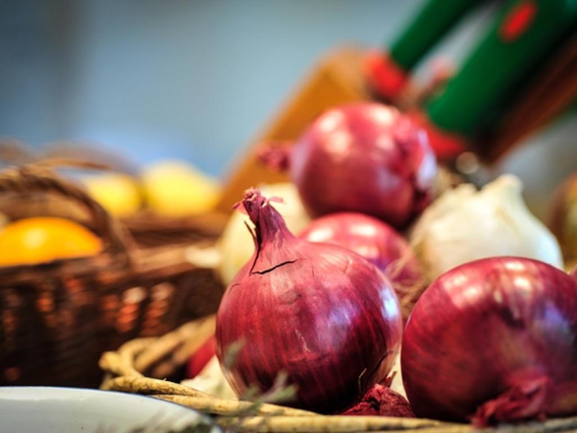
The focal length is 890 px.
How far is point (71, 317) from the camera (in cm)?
42.0
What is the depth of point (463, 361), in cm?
26.6
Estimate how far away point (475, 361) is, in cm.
26.4
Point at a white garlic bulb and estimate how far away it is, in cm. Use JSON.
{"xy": [480, 228], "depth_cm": 37.6}
